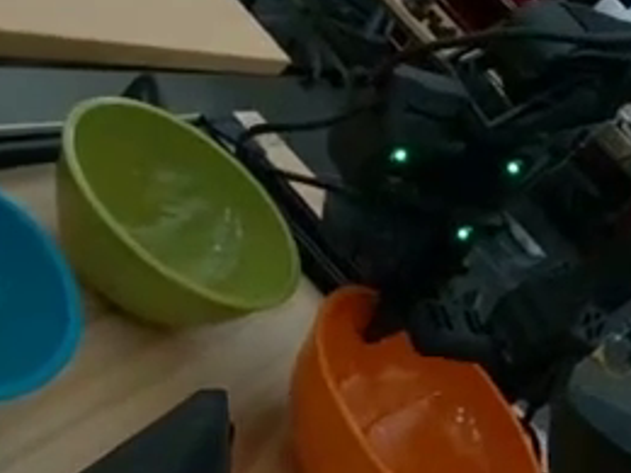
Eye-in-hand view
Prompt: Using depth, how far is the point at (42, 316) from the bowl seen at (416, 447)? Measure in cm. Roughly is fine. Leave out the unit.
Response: 31

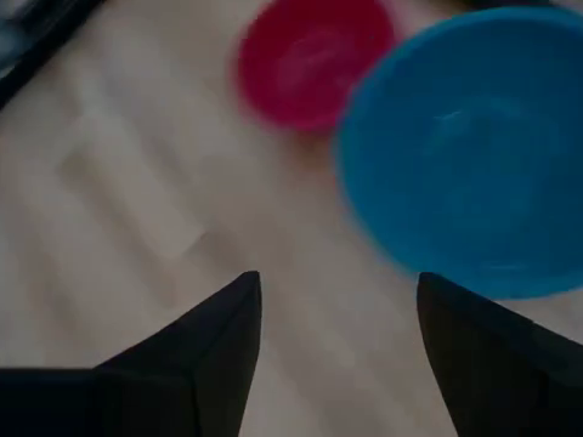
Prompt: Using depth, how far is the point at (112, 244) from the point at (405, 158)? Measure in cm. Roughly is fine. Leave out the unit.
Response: 25

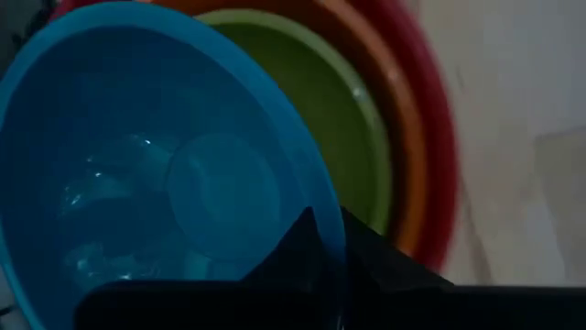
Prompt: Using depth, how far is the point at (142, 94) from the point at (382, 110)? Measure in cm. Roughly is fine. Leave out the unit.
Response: 11

